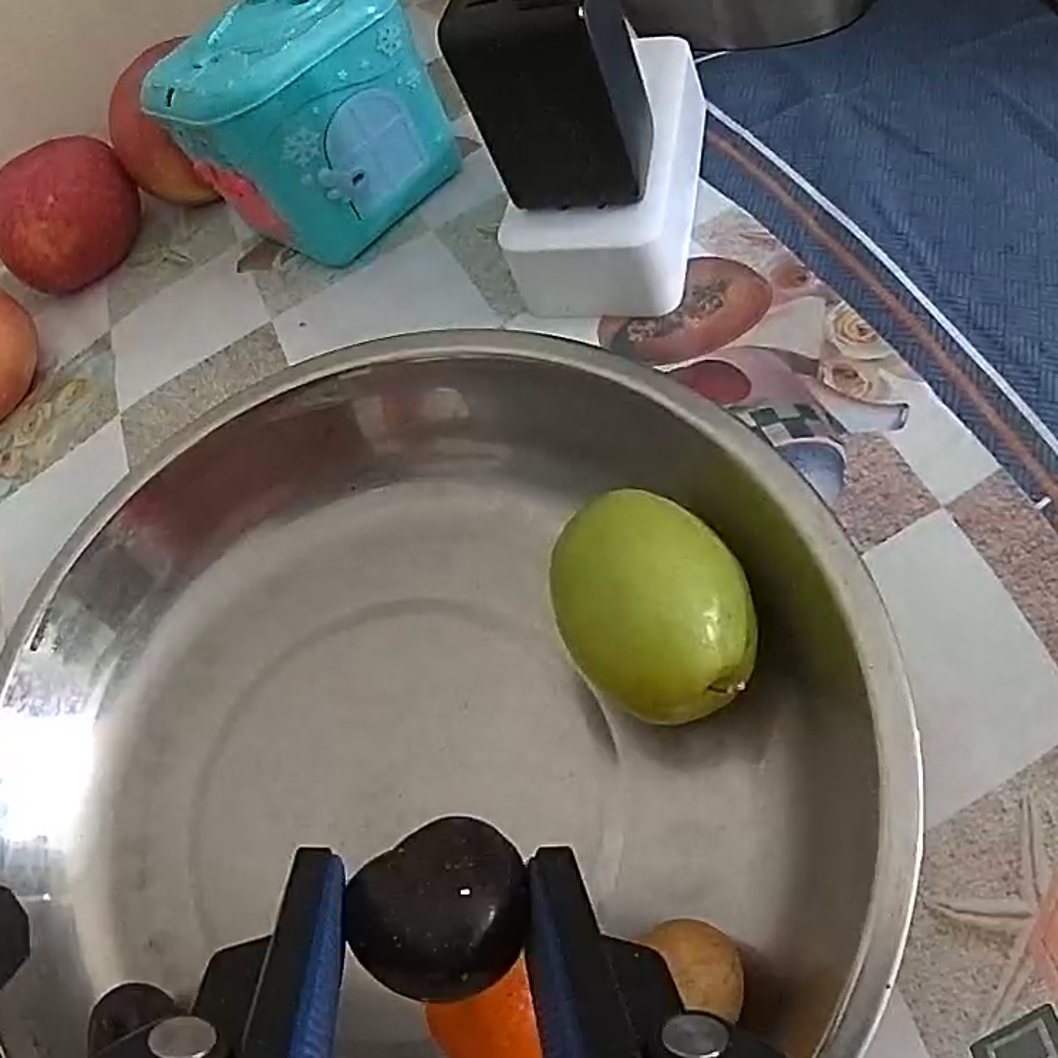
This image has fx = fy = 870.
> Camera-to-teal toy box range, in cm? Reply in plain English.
I'd say 23.0 cm.
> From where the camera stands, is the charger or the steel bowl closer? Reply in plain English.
That would be the charger.
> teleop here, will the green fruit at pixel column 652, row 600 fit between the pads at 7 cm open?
Yep.
